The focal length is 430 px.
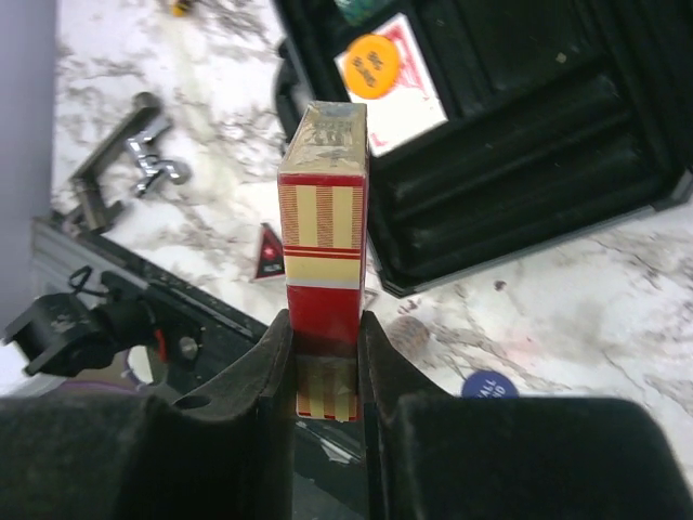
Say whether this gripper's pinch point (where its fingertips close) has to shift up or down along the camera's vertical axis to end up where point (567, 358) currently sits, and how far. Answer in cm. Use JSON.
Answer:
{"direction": "down", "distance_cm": 5.5}

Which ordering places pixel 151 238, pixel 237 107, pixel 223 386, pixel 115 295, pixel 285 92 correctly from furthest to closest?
pixel 115 295 > pixel 151 238 > pixel 237 107 > pixel 285 92 > pixel 223 386

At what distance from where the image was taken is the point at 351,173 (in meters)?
0.094

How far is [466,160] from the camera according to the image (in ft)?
1.086

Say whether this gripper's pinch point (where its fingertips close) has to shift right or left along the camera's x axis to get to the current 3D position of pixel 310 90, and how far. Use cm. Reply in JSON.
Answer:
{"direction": "left", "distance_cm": 2.6}

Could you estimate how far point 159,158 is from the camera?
0.510 metres

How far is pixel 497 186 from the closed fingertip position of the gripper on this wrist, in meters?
0.217

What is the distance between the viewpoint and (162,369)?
575mm

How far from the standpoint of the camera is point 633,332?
0.307 metres

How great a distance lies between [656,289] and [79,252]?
27.96 inches

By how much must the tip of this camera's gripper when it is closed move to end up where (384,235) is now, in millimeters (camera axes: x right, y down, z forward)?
(34, -42, 195)

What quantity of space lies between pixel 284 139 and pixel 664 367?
37.4 centimetres

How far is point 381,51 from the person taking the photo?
1.090ft

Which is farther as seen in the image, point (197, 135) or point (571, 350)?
point (197, 135)

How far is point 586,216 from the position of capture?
0.908 ft

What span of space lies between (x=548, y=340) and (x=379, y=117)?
22.5 cm

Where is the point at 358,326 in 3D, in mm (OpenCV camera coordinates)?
(3, 18, 119)

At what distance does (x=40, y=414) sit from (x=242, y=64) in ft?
1.525

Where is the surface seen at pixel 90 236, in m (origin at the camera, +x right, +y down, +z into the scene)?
(-0.381, -0.039, 0.618)

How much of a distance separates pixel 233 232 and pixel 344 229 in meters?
0.400

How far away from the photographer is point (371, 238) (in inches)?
13.49

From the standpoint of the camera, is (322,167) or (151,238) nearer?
(322,167)

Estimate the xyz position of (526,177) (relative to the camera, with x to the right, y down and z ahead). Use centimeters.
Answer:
(12.9, -6.3, 30.7)

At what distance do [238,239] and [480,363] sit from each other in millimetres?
284

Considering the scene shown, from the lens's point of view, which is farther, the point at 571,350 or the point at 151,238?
the point at 151,238

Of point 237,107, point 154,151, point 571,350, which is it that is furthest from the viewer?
point 154,151

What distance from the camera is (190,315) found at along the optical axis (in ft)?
1.741
